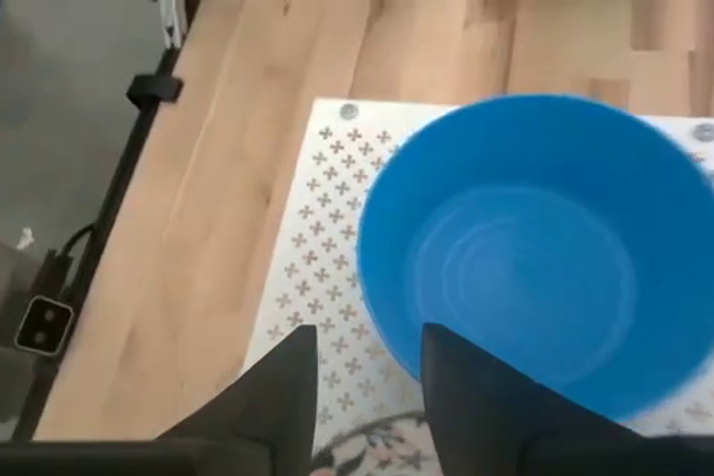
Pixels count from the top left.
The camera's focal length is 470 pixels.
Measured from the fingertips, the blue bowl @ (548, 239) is 12.4 centimeters away.
